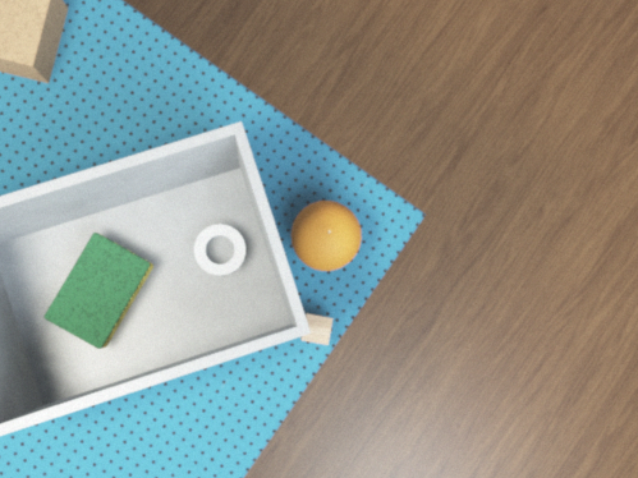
Could you estimate how far the cube at (x=317, y=329) is from the camera? I need it in centimetres.
Answer: 85.5 cm.
Please report the distance between the lens and the point at (x=609, y=127). I need it in centimetres.
Answer: 179.1 cm.
For this image, determine the depth of the box at (x=13, y=24). I need it in centimetres.
Answer: 82.8 cm.
What is the Euclidean distance between the cube at (x=317, y=329) and the sponge at (x=99, y=292)? I need it in centimetres.
Answer: 23.4 cm.
What is the depth value of the sponge at (x=99, y=292)? I need it in centimetres.
Answer: 83.6 cm.
Compute the norm of the vector from the point at (x=609, y=127) to the box at (x=13, y=24). I need it in centimetres.
Answer: 135.3 cm.
Estimate the distance from the camera to the point at (x=228, y=470). I need it in centimetres.
Answer: 86.3 cm.
